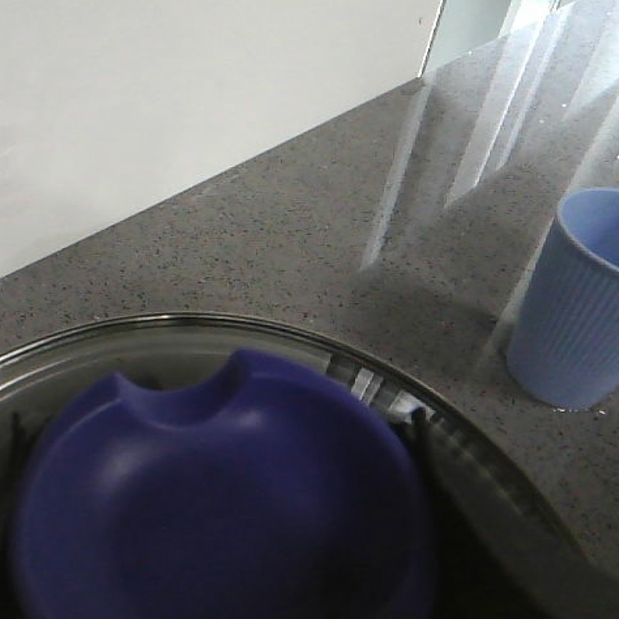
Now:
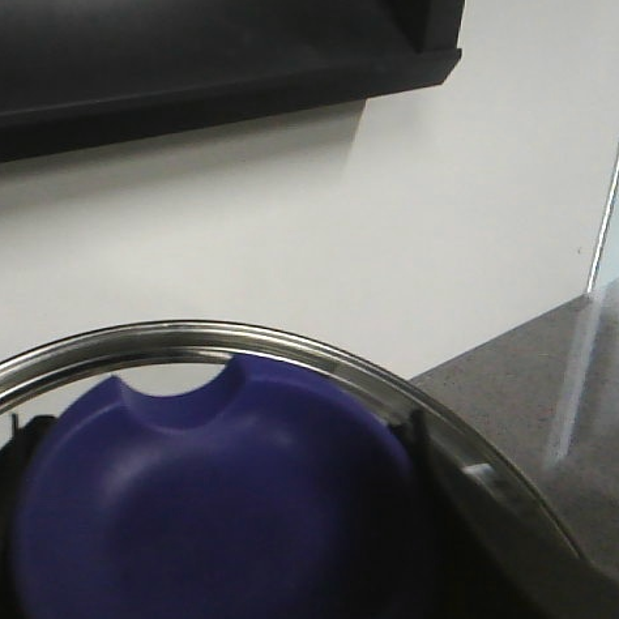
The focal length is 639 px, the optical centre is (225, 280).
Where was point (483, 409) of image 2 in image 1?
[305, 202]
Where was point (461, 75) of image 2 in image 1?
out of view
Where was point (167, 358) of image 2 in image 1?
moved
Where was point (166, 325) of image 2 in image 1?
moved
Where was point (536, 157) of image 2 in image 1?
out of view
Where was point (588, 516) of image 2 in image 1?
[412, 315]
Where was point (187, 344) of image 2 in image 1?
moved
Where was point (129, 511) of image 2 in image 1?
on the gripper
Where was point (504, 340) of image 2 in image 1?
[332, 125]
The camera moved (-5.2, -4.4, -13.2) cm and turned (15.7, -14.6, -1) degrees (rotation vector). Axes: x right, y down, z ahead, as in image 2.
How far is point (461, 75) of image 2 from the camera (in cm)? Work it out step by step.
Match in image 1: out of view, so can't triangulate
Depth by eye ~ 54.9 cm
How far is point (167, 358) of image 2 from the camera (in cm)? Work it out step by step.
Match in image 1: it moved, so can't triangulate
Depth by eye ~ 18.6 cm
